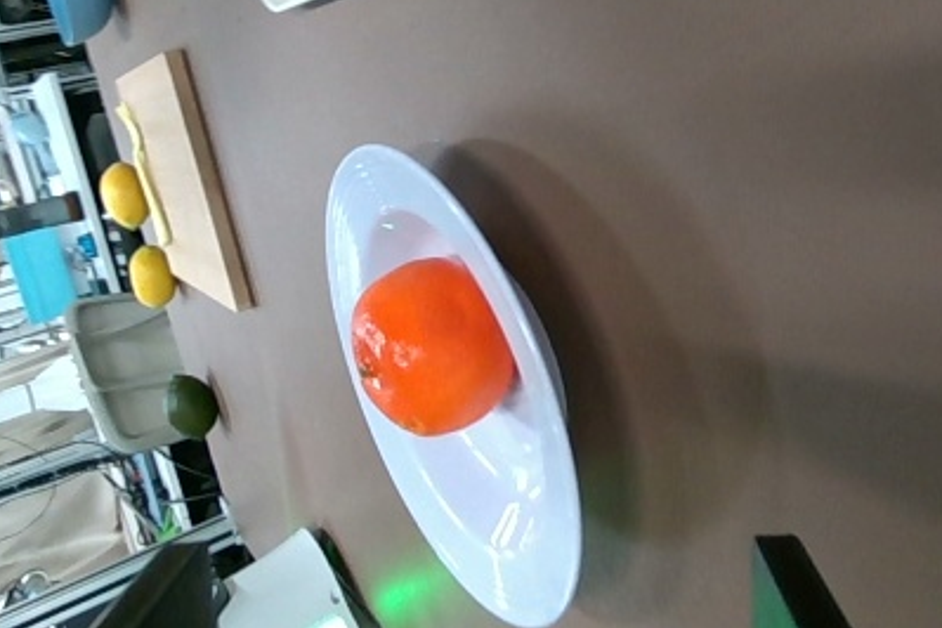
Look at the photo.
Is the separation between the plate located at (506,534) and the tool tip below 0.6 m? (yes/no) yes
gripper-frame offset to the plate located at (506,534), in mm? left by 5 mm, then down by 109 mm, then forward by 233 mm
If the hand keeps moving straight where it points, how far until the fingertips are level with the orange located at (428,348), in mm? roughly 196 mm
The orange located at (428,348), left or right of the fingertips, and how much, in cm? left by 3.4 cm
